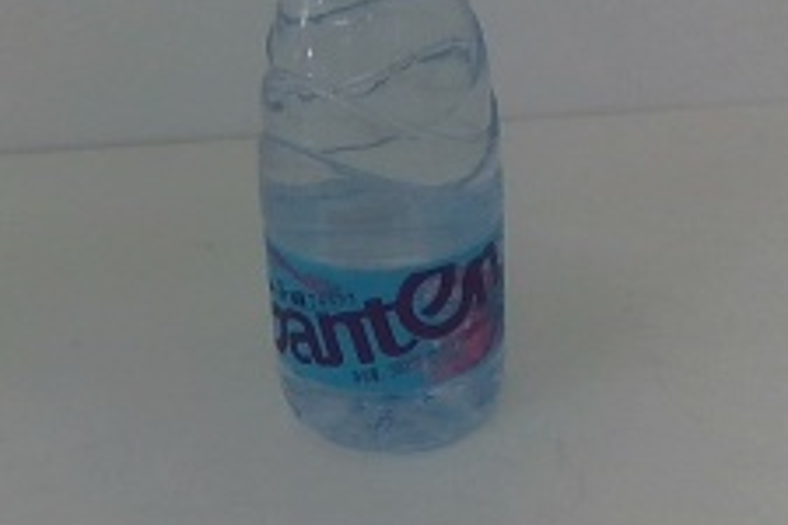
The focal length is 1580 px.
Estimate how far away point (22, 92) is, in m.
0.645
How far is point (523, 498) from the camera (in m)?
0.420
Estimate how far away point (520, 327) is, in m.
0.496
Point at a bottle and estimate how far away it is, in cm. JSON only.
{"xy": [379, 117], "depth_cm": 39.0}
